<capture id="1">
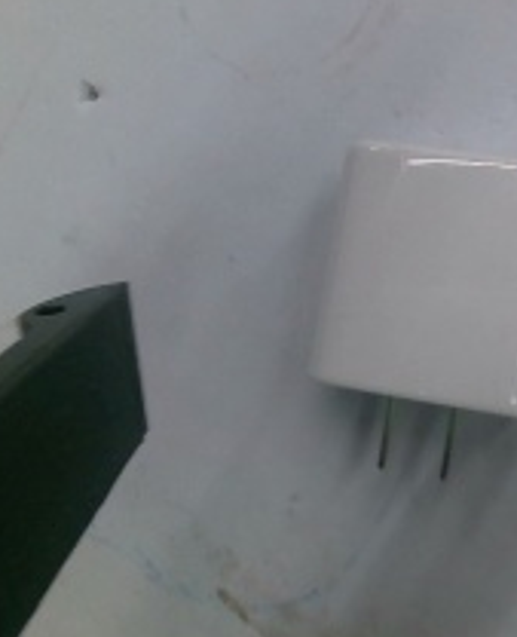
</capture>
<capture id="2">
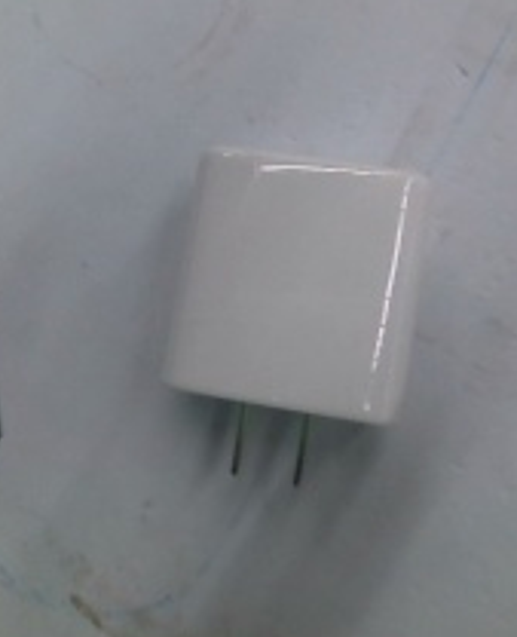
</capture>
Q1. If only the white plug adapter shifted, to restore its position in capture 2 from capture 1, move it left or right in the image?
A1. Left

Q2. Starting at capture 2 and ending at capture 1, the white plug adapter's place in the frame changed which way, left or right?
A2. Right

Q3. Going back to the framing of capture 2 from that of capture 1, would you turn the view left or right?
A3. Right

